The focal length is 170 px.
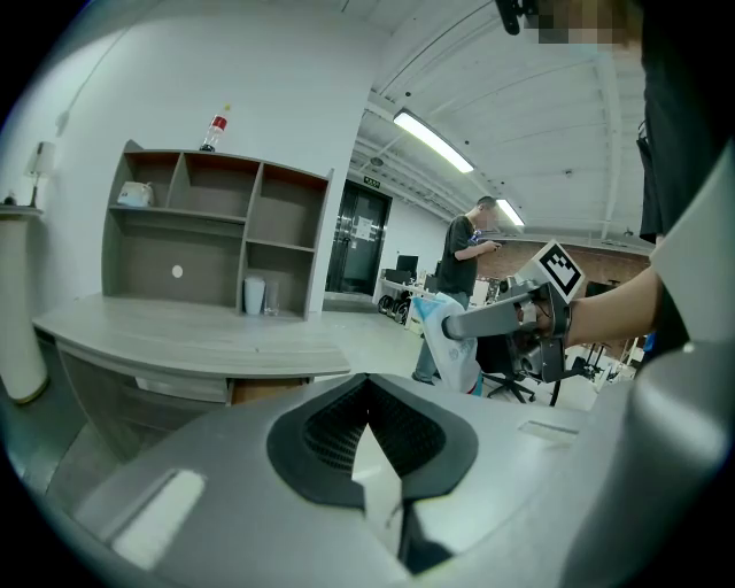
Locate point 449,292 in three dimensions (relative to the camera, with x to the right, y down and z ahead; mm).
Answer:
(666, 11, 1320)

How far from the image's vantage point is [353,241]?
3.71 metres

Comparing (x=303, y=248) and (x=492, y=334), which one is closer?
(x=492, y=334)

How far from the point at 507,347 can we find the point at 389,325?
3.06 m

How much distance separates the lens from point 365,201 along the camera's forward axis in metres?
3.63

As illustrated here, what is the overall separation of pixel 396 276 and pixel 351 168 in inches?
91.90

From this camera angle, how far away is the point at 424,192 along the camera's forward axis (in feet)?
11.67

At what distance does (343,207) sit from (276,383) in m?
3.65

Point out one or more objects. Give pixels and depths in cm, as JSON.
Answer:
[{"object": "packet", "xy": [453, 343], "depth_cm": 17.3}]

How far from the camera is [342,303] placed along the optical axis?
3.54 m

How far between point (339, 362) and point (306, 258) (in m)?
0.49

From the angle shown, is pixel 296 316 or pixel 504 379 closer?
pixel 296 316

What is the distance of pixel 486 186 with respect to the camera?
2.50 meters

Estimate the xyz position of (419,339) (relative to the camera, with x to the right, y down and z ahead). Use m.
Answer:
(0.863, 0.794, 2.714)

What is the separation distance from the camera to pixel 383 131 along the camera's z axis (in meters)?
1.95

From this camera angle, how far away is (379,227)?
12.874ft

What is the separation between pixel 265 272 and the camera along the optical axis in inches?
26.30

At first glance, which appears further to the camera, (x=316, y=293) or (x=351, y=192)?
(x=351, y=192)
